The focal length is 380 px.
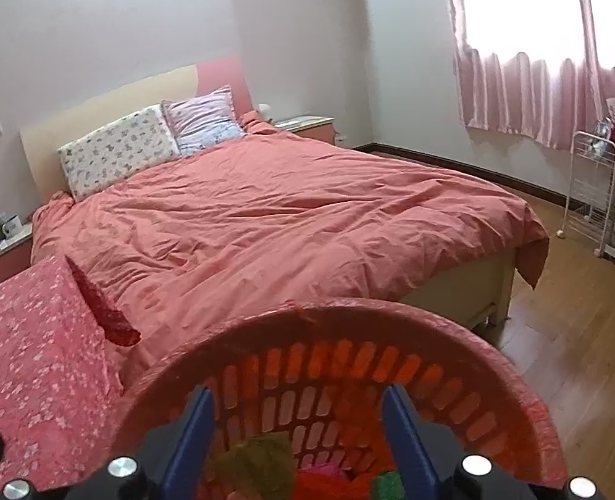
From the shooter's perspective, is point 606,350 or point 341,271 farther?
point 606,350

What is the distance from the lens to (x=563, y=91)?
1.584 metres

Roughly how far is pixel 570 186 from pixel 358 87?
1.943m

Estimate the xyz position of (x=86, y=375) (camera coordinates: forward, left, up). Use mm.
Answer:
(309, 215, -115)

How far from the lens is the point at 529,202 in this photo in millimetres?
2054

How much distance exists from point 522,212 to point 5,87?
2.692 m

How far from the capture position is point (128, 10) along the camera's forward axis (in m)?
1.889

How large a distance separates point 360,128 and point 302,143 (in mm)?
1431

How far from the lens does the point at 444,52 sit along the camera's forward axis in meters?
2.241

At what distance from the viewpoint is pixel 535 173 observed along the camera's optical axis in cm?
203.6

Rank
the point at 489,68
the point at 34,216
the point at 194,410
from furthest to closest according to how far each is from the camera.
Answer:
the point at 489,68
the point at 34,216
the point at 194,410

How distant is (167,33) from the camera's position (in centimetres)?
208.2

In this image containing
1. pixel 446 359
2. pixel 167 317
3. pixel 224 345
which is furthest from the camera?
pixel 167 317

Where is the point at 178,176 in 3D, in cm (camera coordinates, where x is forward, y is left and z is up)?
(177.0, 62.3, 37.0)

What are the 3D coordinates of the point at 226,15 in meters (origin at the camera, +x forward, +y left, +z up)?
(2.242, 0.537, 1.658)

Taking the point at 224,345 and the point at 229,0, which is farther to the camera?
the point at 229,0

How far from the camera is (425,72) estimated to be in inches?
96.86

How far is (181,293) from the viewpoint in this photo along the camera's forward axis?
78.0 centimetres

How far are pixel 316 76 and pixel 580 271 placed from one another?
228.4cm

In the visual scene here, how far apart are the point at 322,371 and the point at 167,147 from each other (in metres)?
2.083

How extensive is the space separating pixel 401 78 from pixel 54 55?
2429 mm

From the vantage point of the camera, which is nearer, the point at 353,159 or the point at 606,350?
the point at 606,350

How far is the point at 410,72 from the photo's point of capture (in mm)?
2574
